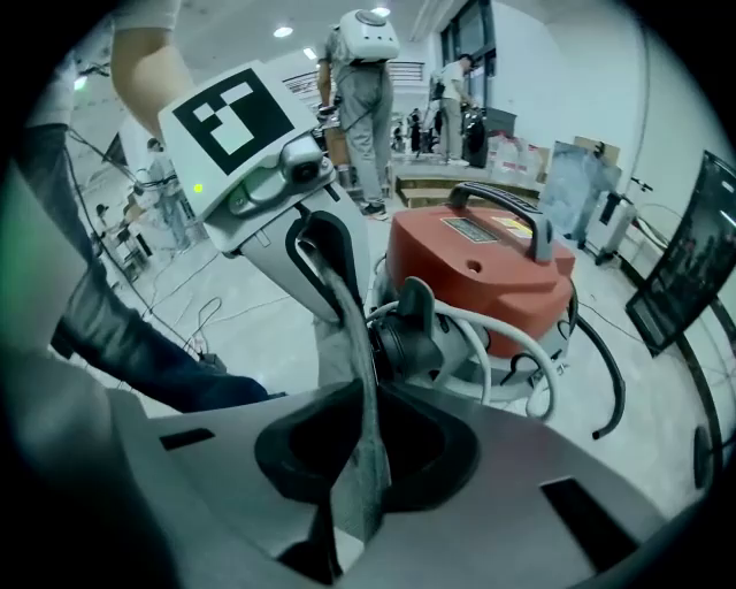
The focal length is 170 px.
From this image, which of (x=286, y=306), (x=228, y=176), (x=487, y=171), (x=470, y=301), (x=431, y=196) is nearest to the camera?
(x=228, y=176)

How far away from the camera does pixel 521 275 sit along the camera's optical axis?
0.377 ft

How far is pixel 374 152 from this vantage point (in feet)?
3.40

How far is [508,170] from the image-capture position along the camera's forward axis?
1.42 meters

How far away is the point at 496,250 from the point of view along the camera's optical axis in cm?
13.6

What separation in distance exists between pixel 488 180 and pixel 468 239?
2.30 metres

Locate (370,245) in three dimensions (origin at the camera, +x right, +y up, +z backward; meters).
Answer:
(-0.006, 0.307, -1.011)

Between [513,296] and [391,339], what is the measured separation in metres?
0.10

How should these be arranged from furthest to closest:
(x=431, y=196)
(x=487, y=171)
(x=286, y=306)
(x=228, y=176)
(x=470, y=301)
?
1. (x=487, y=171)
2. (x=431, y=196)
3. (x=286, y=306)
4. (x=470, y=301)
5. (x=228, y=176)

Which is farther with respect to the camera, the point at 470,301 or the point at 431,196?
the point at 431,196

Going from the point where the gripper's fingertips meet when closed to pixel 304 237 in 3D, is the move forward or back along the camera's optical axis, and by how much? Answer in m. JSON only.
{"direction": "forward", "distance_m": 0.055}

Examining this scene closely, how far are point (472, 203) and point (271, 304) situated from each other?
1.79 meters

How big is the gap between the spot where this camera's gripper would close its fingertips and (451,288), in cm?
9.3

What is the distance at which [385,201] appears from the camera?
158.7 centimetres

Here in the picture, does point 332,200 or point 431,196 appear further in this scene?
point 431,196

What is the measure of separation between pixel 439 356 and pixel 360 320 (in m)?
0.07

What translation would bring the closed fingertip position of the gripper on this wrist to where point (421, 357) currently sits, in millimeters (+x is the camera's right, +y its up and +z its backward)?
(45, 7, -19)

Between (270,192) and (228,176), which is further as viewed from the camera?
(270,192)

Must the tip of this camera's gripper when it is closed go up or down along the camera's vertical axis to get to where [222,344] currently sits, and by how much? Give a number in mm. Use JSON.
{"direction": "down", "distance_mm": 158}

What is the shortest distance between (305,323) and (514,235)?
2.241 feet

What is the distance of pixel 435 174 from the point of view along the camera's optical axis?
1674 mm

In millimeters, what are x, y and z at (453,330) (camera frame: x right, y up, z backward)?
(64, -27, -127)

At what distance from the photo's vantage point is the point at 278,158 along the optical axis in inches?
3.44

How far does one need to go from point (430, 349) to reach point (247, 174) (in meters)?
0.18

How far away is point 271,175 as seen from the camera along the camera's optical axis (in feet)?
0.30

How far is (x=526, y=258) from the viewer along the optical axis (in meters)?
0.13

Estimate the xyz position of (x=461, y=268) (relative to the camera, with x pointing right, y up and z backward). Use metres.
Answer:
(0.067, 0.021, -0.120)
